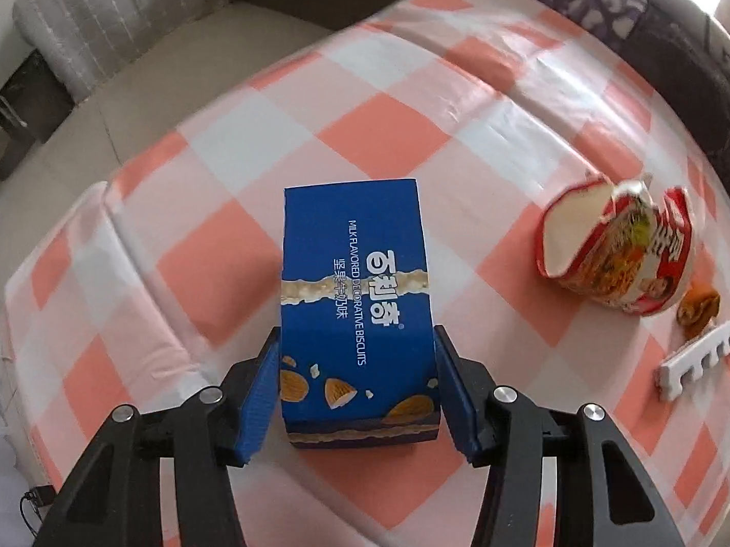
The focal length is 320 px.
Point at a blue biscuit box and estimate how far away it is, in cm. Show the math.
Pixel: (357, 369)
Endpoints: (281, 321), (430, 308)
Size in the image = √((430 - 281)² + (321 - 308)²) = 150 px
True size ≈ 5.2 cm
Depth = focal length · true size / size in the image = 320 · 5.2 / 150 = 11.1 cm
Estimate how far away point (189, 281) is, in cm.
13.8
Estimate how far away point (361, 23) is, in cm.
22.4
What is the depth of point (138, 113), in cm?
58.8
